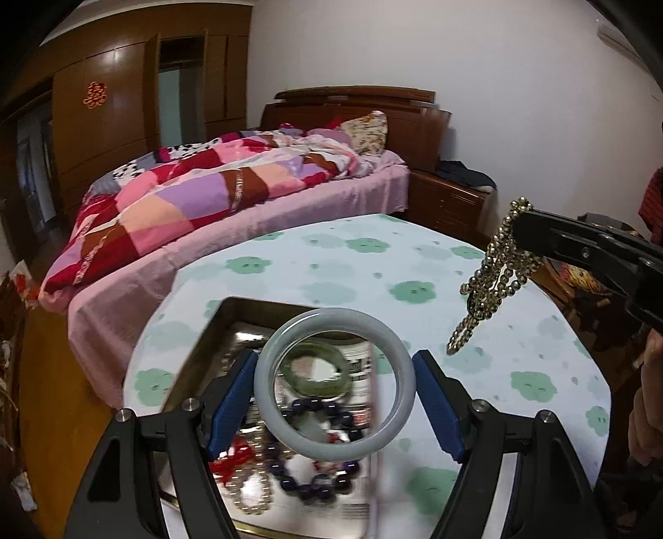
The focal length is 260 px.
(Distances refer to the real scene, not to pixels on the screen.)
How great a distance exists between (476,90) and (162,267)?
6.734ft

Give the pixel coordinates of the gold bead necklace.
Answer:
[489,282]

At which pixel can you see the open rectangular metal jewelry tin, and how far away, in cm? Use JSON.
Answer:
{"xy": [216, 332], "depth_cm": 22.4}

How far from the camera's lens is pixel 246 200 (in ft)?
2.840

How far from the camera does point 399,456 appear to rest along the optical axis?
0.166 metres

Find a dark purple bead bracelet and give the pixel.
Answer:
[315,481]

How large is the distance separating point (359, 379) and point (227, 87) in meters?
3.648

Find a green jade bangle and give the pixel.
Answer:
(315, 369)

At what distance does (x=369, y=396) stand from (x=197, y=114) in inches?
138.27

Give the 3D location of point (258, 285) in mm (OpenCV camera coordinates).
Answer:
(-97, -1, 317)

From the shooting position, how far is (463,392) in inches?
3.06

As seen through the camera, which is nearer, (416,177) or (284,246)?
(284,246)

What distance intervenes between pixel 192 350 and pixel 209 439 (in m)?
0.140

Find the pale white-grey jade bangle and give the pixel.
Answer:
(265, 398)

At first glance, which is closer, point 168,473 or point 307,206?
point 168,473

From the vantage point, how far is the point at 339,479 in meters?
0.139

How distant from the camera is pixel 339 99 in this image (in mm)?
1780

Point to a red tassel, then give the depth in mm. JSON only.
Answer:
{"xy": [236, 456], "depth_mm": 141}

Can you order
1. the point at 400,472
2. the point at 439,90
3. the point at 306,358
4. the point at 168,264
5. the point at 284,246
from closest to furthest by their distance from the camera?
the point at 400,472 → the point at 306,358 → the point at 284,246 → the point at 168,264 → the point at 439,90

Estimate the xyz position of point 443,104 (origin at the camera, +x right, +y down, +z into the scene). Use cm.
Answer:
(79.5, -132.0, 138.5)

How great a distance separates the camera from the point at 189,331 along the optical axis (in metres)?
0.246

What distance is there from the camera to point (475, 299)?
133 millimetres

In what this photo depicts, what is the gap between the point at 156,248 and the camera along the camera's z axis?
25.12 inches
